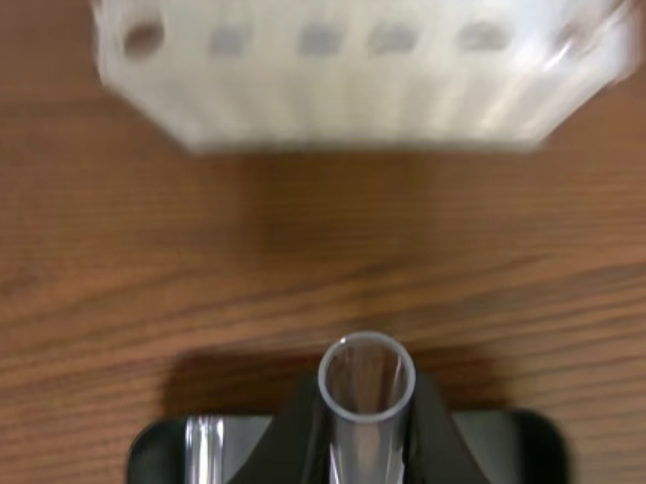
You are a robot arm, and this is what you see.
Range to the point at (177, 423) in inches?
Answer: 9.2 inches
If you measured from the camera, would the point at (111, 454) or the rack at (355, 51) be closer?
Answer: the rack at (355, 51)
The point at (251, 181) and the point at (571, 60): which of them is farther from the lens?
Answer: the point at (251, 181)
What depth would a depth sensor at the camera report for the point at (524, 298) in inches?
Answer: 9.6 inches
